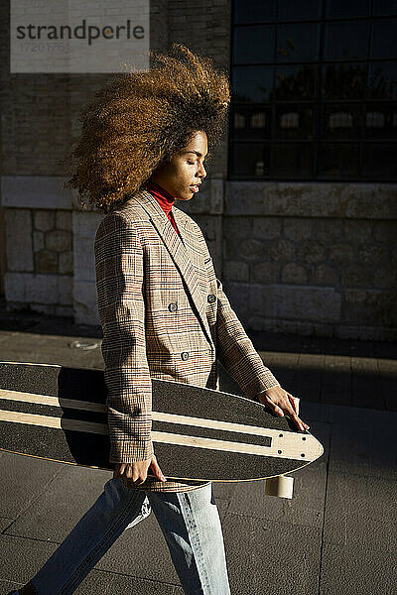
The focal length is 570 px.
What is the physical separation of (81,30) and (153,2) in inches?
34.7

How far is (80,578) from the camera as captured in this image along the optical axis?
2.02 metres

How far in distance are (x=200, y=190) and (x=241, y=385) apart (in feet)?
15.3

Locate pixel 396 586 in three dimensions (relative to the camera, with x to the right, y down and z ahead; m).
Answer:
(0.85, 1.24, 2.45)

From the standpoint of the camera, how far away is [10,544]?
269 cm

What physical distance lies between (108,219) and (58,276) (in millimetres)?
5706

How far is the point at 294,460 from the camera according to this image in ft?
6.40

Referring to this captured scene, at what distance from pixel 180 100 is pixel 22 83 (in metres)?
5.73

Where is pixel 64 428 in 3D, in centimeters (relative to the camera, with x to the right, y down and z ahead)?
(-44, 43, 189)

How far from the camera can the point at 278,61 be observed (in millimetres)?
6375

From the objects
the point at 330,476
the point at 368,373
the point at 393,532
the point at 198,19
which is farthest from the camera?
the point at 198,19

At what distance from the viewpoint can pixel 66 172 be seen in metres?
2.28

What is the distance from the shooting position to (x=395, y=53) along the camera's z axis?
607 centimetres

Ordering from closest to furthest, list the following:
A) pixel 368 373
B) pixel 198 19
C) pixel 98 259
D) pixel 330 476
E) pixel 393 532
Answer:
pixel 98 259 < pixel 393 532 < pixel 330 476 < pixel 368 373 < pixel 198 19

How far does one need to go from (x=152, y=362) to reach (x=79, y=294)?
17.0 ft

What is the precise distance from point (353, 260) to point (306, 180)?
1.05m

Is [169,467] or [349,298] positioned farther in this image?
[349,298]

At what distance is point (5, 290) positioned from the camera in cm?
762

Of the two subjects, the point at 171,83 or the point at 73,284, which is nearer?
the point at 171,83

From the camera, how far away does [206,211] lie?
6.55 metres

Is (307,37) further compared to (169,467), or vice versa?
(307,37)

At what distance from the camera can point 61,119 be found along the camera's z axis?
697 cm

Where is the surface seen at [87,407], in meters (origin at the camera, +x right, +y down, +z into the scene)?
(-0.36, 0.36, 1.88)
